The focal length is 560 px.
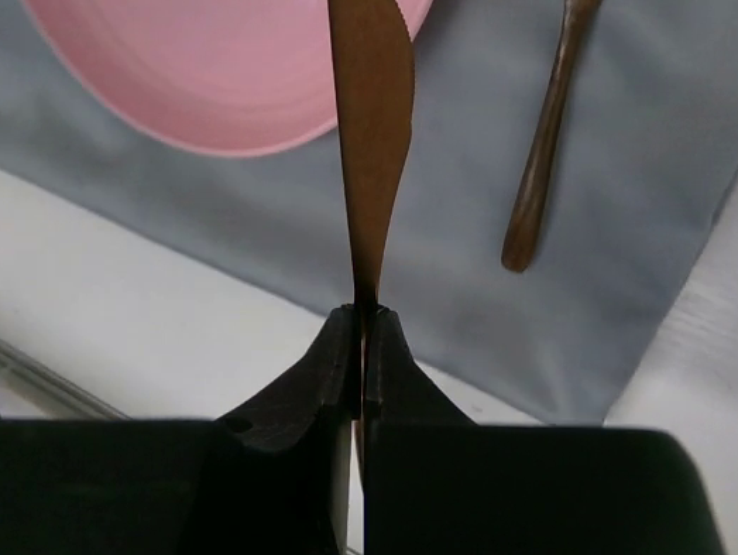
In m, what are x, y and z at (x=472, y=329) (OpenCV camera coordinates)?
(0.044, 0.022, 0.236)

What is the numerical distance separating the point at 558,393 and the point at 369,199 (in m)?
0.147

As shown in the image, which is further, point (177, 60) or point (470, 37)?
point (177, 60)

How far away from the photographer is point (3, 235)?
0.374m

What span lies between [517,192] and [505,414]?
0.372 feet

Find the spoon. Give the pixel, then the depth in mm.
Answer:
[559, 99], 178 mm

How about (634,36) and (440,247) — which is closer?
(634,36)

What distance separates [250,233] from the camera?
0.263 metres

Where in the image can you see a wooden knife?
(373, 99)

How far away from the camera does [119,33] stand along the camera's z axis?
0.798 ft

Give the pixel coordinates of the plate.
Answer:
(220, 28)

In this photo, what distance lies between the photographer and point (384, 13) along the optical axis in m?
0.105

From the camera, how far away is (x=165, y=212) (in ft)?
0.918

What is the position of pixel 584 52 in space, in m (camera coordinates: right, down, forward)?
(0.069, -0.072, 0.170)

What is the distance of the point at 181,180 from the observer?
267mm

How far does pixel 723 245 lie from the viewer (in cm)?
18.4

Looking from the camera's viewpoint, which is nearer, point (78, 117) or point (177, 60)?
point (177, 60)

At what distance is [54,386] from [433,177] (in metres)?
0.380

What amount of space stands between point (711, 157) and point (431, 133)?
0.095 m

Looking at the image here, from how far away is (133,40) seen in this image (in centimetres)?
24.2
